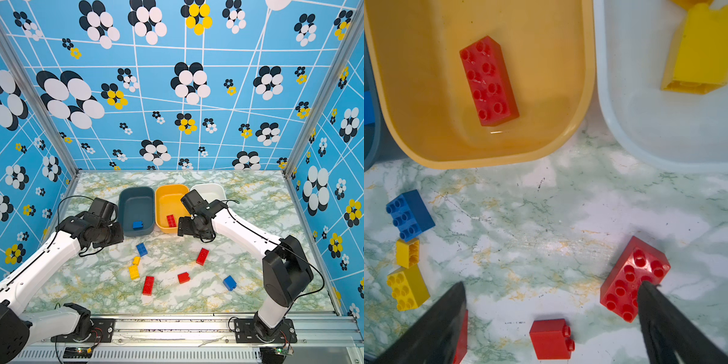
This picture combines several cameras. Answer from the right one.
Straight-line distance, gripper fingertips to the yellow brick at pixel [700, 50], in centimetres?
15.9 centimetres.
